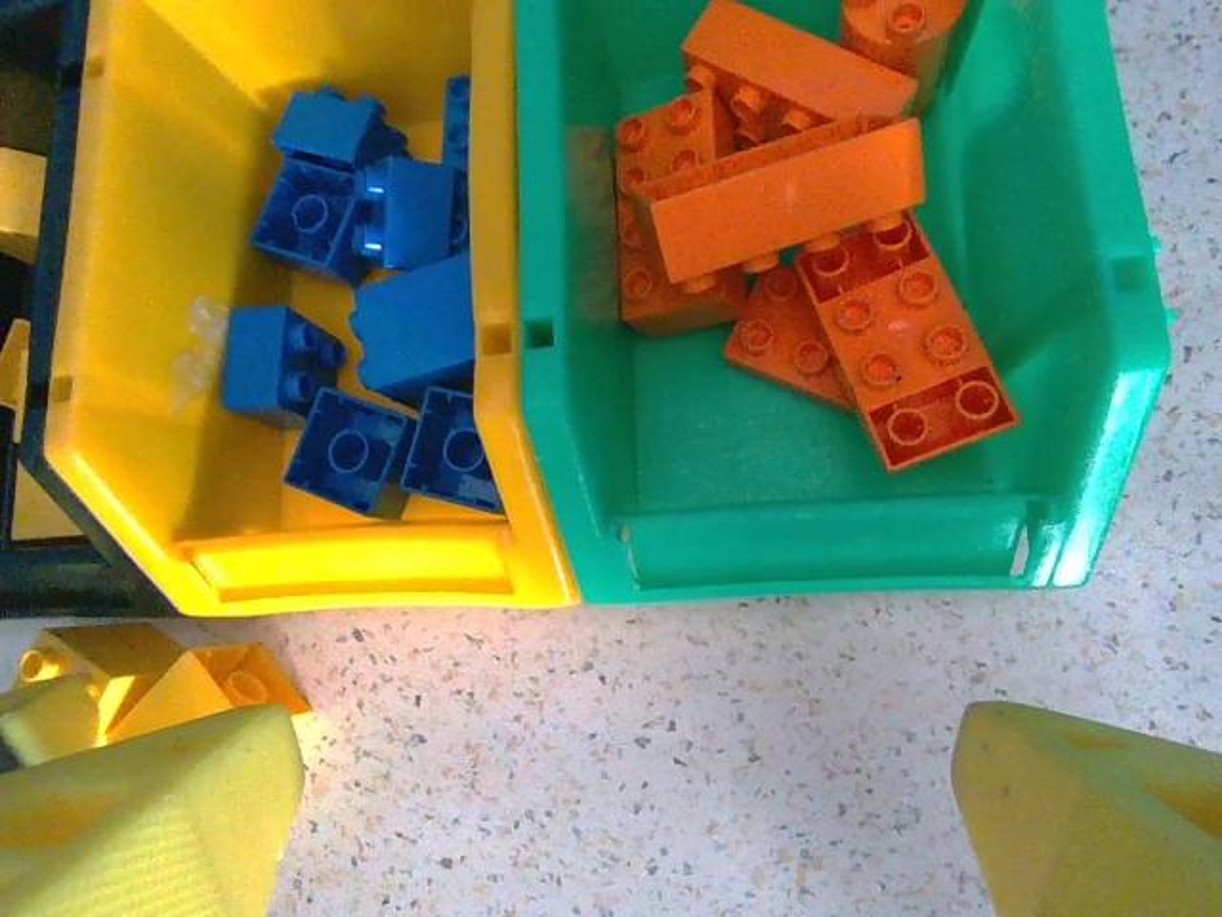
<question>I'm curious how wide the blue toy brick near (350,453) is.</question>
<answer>approximately 3.4 cm</answer>
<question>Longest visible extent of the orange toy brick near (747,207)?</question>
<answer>approximately 6.3 cm</answer>
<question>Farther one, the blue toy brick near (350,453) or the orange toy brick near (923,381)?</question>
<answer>the blue toy brick</answer>
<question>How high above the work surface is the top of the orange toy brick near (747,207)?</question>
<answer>approximately 6.9 cm</answer>
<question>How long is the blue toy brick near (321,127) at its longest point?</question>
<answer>approximately 3.7 cm</answer>
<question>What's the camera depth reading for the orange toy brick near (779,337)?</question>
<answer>approximately 21.2 cm</answer>
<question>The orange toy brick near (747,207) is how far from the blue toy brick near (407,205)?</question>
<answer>approximately 10.2 cm</answer>
